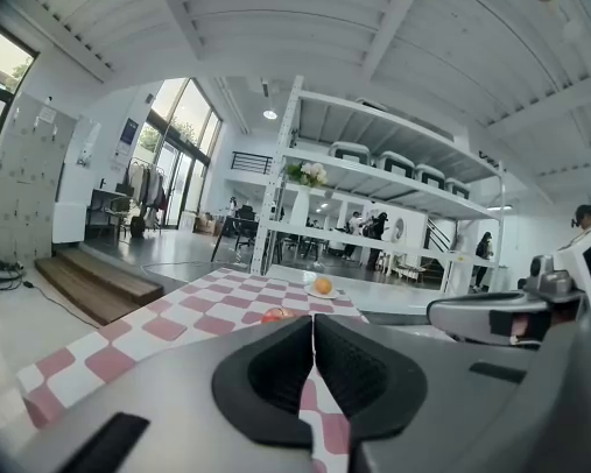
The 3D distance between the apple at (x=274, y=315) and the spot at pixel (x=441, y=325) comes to 11.4 inches.
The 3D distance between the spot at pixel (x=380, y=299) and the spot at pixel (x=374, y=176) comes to 32.5 inches.
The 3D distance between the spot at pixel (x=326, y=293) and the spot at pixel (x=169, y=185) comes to 204.6 inches.
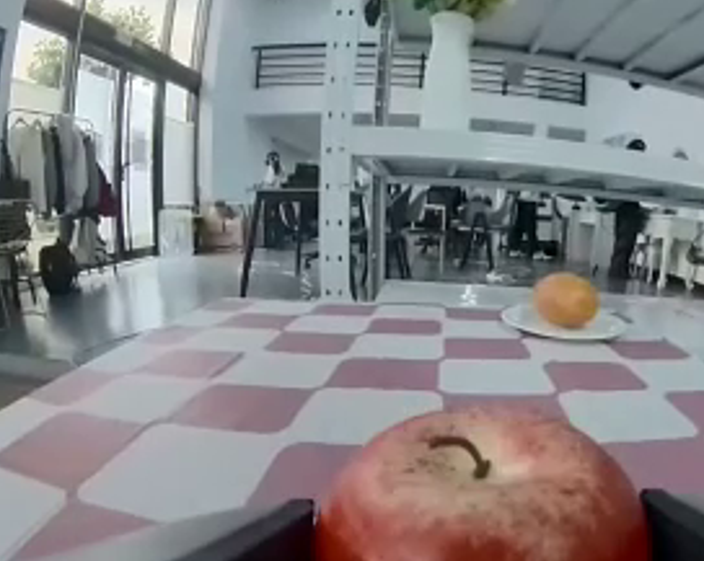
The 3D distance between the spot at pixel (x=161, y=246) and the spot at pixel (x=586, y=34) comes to 205.5 inches.
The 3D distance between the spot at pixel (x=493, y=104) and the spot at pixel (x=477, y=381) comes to 241.0 inches.
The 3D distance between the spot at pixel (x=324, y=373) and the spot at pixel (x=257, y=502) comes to 6.1 inches.
